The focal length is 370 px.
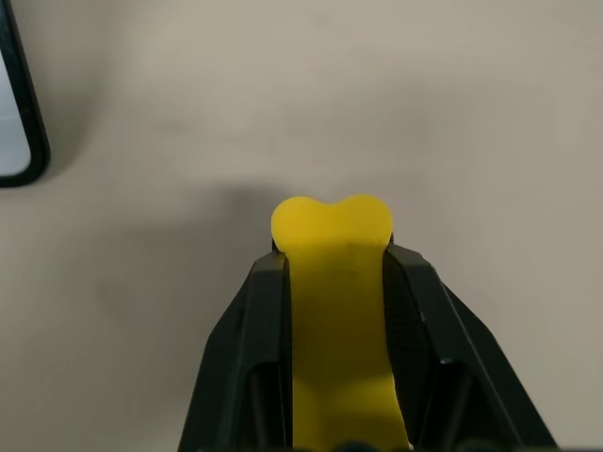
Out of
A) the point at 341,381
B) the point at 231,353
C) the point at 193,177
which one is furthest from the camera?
the point at 193,177

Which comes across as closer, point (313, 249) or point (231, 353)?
point (231, 353)

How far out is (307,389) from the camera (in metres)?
0.083

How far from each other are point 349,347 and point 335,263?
20 mm

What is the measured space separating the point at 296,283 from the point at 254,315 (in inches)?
0.95

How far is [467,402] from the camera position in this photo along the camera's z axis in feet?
0.198

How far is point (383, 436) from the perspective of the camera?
0.078 m

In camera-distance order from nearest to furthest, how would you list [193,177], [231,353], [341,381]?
[231,353] < [341,381] < [193,177]

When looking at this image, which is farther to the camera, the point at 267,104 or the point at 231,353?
the point at 267,104

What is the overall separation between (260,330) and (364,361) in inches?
1.28

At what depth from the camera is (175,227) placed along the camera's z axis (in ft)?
0.384

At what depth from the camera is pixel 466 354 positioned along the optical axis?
61 millimetres

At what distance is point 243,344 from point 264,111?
0.090 metres

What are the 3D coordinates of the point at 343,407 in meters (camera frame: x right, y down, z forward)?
(0.010, 0.040, 0.081)

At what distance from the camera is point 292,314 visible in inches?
3.47

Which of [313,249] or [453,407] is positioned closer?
[453,407]

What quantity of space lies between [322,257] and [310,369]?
1.03 inches

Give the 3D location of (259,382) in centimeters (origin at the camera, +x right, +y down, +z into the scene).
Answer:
(-0.6, 2.6, 6.1)

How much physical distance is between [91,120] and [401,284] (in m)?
0.105

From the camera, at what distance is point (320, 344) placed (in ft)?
0.284

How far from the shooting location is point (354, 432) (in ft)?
0.258

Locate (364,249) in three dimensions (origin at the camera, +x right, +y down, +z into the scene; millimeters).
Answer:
(16, 6, 91)

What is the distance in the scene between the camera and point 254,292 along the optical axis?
0.072 m
